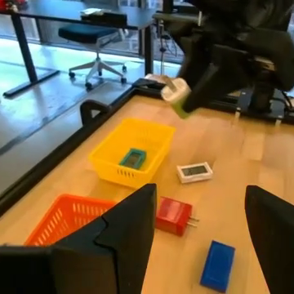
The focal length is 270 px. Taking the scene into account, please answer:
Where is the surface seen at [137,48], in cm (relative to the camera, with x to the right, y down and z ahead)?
(-11.1, -127.5, 346.8)

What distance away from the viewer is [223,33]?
282 mm

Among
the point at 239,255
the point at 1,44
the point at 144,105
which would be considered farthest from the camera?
the point at 1,44

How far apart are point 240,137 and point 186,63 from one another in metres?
0.356

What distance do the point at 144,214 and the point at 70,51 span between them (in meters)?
4.111

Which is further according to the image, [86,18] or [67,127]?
[67,127]

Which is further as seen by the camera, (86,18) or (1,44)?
(1,44)

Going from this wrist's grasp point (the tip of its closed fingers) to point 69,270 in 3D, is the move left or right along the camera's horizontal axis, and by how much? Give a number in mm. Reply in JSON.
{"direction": "left", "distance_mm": 33}

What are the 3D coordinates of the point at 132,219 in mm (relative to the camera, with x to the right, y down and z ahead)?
(-4, 20, 73)

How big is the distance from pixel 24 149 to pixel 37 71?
1.552 m

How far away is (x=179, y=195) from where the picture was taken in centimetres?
46.6

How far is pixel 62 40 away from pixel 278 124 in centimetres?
381.2

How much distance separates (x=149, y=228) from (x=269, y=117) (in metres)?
0.661

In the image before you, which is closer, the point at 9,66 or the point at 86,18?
the point at 86,18

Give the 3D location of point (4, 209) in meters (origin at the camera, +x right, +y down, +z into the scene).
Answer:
(-0.227, 0.101, 0.447)

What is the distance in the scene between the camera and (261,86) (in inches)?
25.47

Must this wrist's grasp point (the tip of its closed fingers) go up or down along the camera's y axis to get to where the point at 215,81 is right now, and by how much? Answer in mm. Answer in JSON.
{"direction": "up", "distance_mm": 90}

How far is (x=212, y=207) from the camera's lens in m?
0.440

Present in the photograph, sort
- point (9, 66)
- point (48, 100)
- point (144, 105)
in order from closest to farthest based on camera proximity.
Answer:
point (144, 105), point (48, 100), point (9, 66)

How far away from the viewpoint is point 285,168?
518 mm

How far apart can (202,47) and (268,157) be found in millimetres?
339

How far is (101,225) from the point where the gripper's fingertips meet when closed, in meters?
0.050

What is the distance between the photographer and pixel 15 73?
3.188 meters

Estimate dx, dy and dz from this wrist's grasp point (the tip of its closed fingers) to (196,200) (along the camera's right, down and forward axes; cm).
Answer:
(6.5, 7.3, 34.8)

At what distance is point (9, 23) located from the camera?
387.3cm

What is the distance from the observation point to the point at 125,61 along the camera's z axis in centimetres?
350.2

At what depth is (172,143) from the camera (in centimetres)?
59.8
